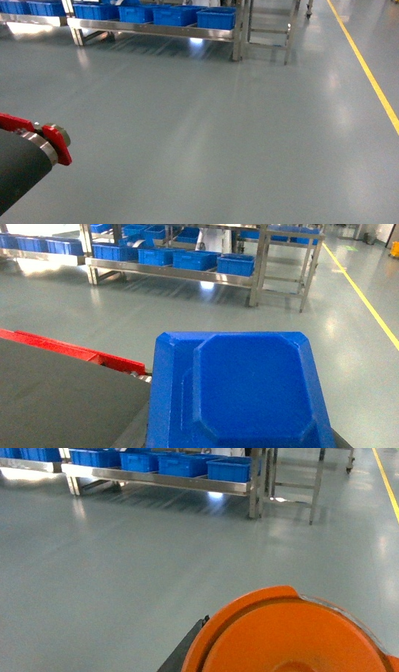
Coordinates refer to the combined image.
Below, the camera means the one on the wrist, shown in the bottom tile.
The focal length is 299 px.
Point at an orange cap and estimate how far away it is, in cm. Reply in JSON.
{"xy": [297, 668], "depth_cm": 6.7}
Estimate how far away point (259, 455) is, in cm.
248.4
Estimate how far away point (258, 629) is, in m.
0.069
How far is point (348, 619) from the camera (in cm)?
7.2
